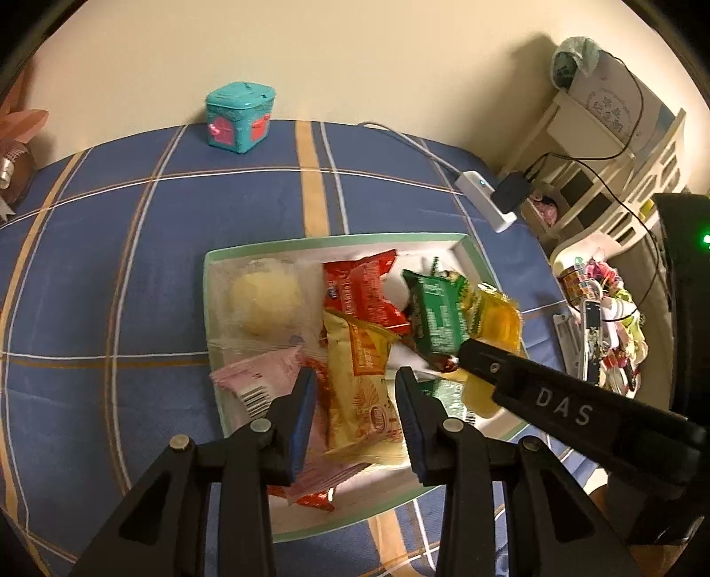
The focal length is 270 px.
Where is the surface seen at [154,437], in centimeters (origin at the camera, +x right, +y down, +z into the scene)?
(-15.6, 10.4, 15.2)

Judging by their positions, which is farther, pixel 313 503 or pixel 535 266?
pixel 535 266

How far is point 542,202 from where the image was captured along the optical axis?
0.581 meters

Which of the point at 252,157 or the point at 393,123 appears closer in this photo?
the point at 252,157

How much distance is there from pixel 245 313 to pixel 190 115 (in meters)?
0.392

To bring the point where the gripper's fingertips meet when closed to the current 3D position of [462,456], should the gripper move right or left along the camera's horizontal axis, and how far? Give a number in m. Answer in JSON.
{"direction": "right", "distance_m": 0.030}

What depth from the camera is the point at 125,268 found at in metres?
0.200

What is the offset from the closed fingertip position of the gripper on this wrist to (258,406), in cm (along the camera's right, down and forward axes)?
(-5.6, 2.5, 1.7)

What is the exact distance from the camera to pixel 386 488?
7.38 inches

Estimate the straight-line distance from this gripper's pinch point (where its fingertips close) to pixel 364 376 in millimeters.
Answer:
36

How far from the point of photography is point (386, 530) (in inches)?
6.66

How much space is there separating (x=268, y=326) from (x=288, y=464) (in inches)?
5.30

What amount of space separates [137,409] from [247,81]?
45.4 centimetres

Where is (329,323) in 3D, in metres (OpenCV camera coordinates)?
(-0.017, 0.013, 0.189)

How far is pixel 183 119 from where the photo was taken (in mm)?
308

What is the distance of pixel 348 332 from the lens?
18.1 cm

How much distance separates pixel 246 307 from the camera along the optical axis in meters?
0.184

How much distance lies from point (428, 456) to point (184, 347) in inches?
8.05

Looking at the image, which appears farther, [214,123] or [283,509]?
[214,123]

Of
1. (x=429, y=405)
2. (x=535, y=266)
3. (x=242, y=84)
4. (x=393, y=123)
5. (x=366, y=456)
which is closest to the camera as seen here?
(x=429, y=405)

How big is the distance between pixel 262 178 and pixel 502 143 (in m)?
0.561

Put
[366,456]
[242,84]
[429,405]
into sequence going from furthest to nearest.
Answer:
[242,84]
[366,456]
[429,405]

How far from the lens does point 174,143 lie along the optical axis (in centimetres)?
29.1

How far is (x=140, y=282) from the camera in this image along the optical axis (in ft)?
0.659

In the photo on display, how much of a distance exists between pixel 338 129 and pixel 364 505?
0.509 metres

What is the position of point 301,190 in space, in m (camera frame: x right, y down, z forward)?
(-0.064, -0.137, 0.303)

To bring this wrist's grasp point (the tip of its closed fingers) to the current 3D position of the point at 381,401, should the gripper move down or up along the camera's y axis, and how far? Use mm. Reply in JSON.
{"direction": "down", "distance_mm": 24}
